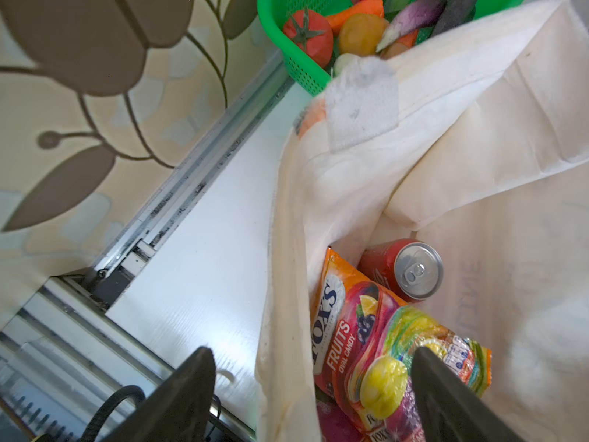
Input: How far away along the pointing direction is the red soda can at pixel 417,273 from the gripper fingertips?
[A] 29.8cm
[B] 6.8cm
[C] 14.2cm
Output: C
Input: L/R offset to the red soda can at pixel 417,273 from the tips?
[A] left by 10.9cm
[B] right by 10.9cm
Output: B
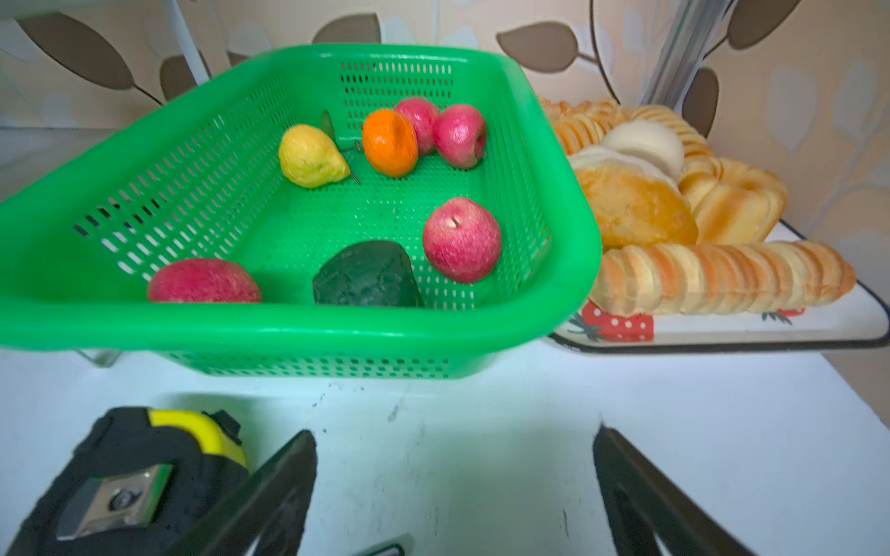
Input: How far away along the pointing direction is the tape measure from the gripper fingertips?
[A] 3.2cm
[B] 2.2cm
Output: B
Input: L/R offset to the tape measure from the tips?
[A] left by 13.2cm
[B] right by 13.2cm
Output: A
